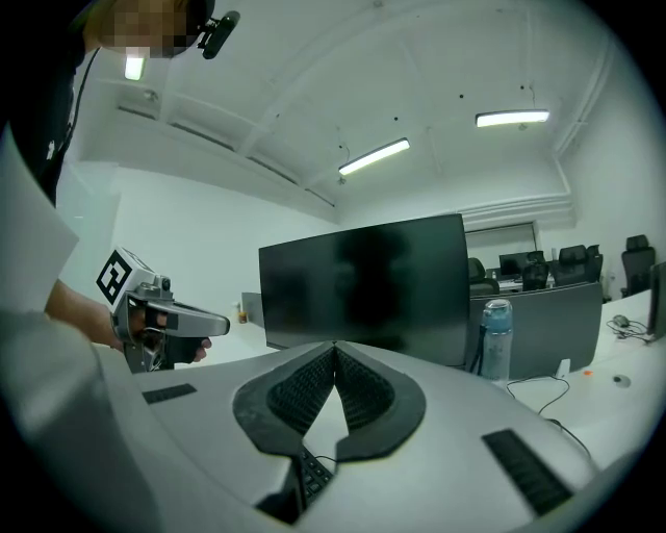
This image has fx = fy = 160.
closer one (the surface at (258, 343), the surface at (453, 344)) ... The surface at (453, 344)
the surface at (451, 363) camera distance ... 0.288 meters
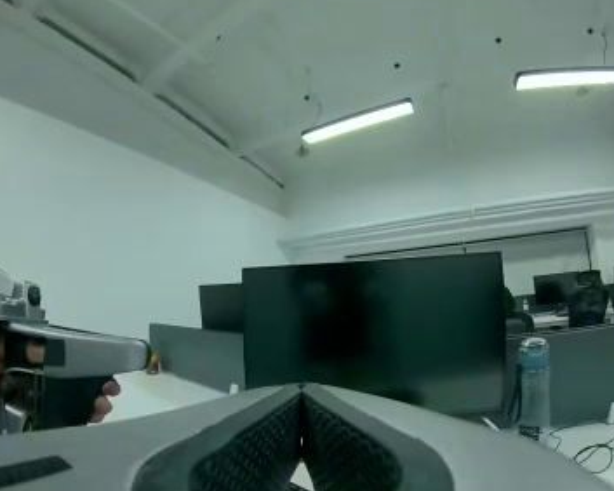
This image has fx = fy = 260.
closer one (the surface at (169, 133), the surface at (160, 63)) ... The surface at (160, 63)
the surface at (230, 263) camera distance ... 3.270 meters
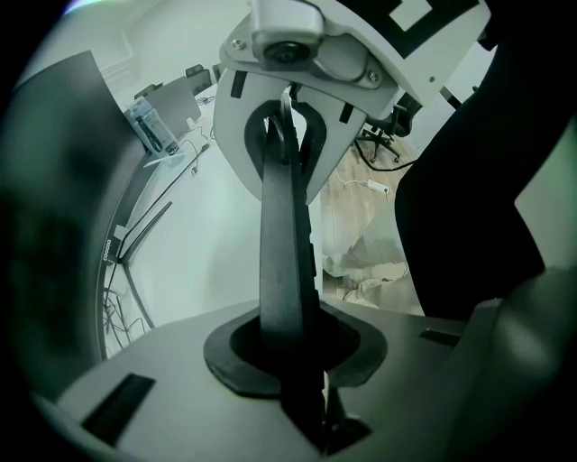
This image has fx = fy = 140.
closer one (the surface at (349, 234), the surface at (253, 152)) ... The surface at (253, 152)
the surface at (229, 174) camera distance ... 0.329 meters
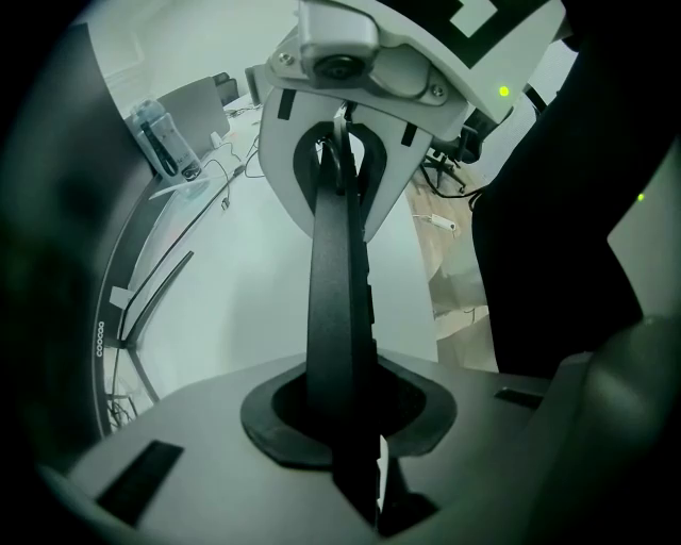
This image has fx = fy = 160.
closer one (the surface at (215, 253), the surface at (321, 218)) ... The surface at (321, 218)
the surface at (398, 268) camera distance ... 0.222 meters
